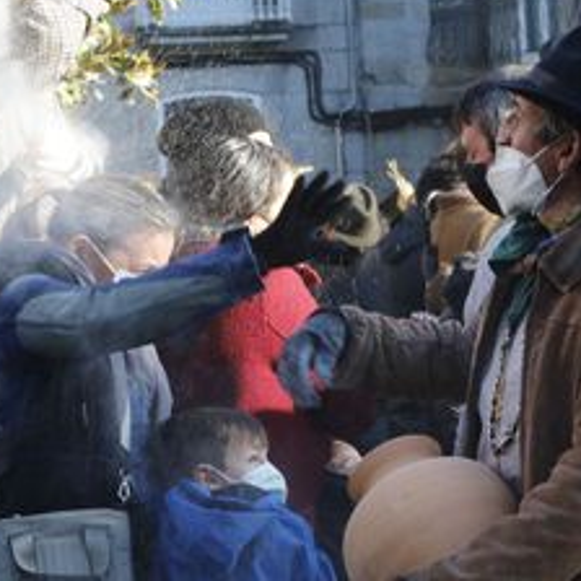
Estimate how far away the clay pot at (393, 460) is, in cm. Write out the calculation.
Opposite edges: (346, 488), (436, 440)
Real span ~ 20.8 cm
Span in the image = sqrt((436 - 346)**2 + (488 - 440)**2) = 102 px
Focal length ~ 2260 px
Distance from the camera = focal length * real span / span in the image = 2260 * 20.8 / 102 = 460.9 cm
